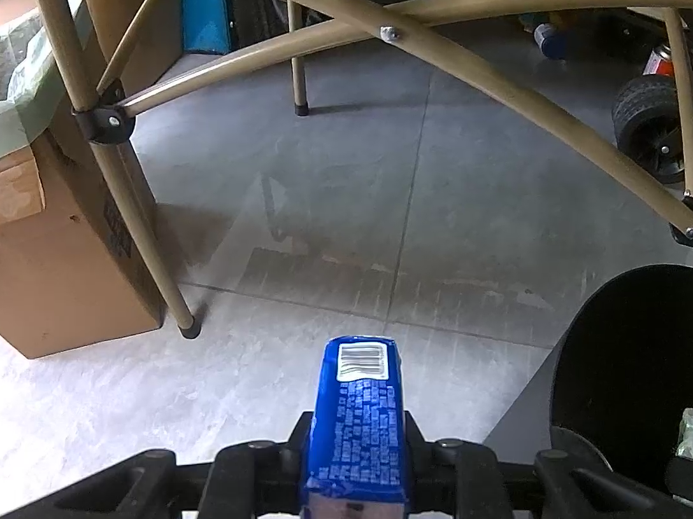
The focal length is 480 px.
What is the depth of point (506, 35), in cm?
92.8
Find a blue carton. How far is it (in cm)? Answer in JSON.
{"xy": [354, 465], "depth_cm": 10.0}
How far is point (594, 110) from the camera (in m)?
0.786
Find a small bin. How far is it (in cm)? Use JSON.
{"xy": [662, 341], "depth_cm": 30.6}
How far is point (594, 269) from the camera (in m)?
0.592
